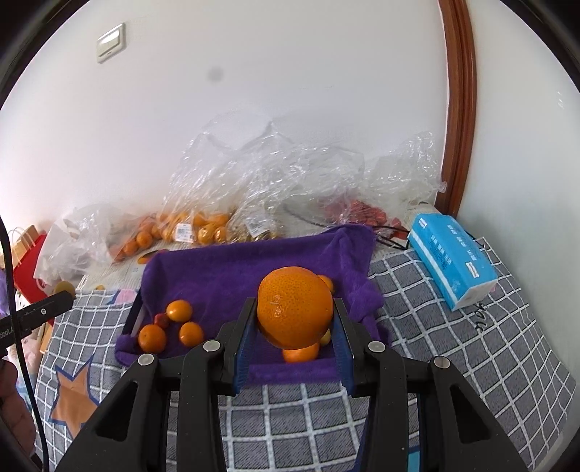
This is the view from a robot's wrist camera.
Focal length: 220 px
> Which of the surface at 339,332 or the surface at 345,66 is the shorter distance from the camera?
surface at 339,332
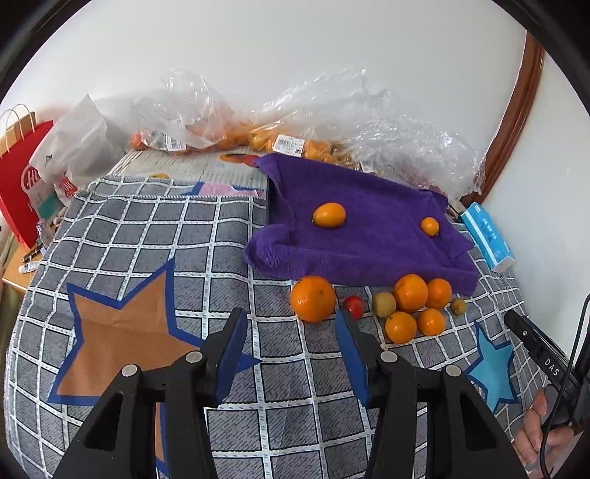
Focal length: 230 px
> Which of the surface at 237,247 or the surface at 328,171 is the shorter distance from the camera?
surface at 237,247
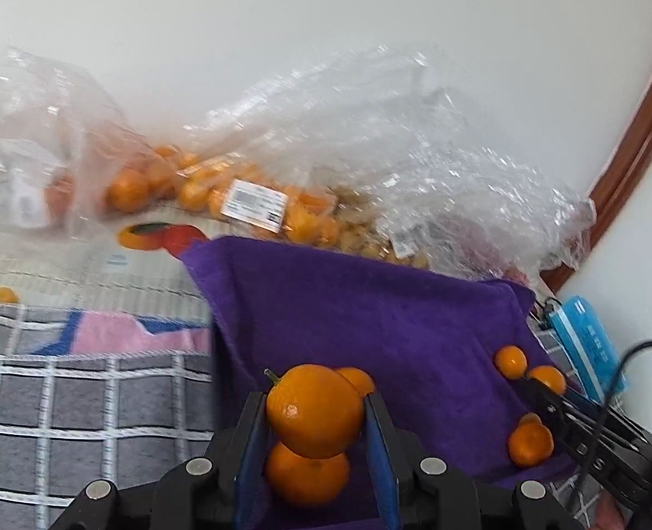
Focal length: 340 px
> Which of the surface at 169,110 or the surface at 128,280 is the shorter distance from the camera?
surface at 128,280
